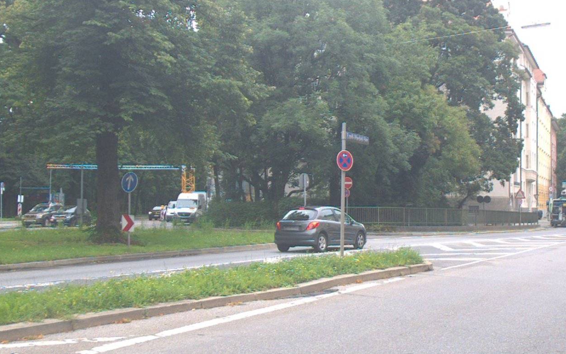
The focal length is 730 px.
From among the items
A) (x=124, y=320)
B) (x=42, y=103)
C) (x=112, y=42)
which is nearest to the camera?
(x=124, y=320)

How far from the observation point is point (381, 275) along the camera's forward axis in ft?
48.7

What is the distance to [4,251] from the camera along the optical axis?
72.7ft

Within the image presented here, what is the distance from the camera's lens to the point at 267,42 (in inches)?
1475

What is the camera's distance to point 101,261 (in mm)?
20750

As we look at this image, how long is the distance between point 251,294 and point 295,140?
3205cm

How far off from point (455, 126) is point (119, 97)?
26.0 m

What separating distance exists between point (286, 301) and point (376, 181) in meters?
38.4

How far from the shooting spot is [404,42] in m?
49.5

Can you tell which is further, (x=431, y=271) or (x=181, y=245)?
(x=181, y=245)

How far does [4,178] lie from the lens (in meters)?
77.5

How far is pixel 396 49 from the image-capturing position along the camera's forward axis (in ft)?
155

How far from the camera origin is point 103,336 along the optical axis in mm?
8216

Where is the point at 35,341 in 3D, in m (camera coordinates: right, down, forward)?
(-2.59, 1.64, 7.72)

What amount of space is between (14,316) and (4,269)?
34.8 ft

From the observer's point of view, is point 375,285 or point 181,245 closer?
point 375,285

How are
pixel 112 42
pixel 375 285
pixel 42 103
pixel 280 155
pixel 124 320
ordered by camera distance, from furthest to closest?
1. pixel 280 155
2. pixel 42 103
3. pixel 112 42
4. pixel 375 285
5. pixel 124 320

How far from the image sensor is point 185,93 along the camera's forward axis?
2530 cm

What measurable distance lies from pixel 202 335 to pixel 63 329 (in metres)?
1.58

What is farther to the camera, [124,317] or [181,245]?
[181,245]

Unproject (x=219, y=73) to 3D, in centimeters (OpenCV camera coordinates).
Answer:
(-209, -328, 2459)

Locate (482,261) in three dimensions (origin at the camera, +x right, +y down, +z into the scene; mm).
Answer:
(5579, 2264, 20413)

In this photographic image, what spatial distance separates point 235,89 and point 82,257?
22.2ft
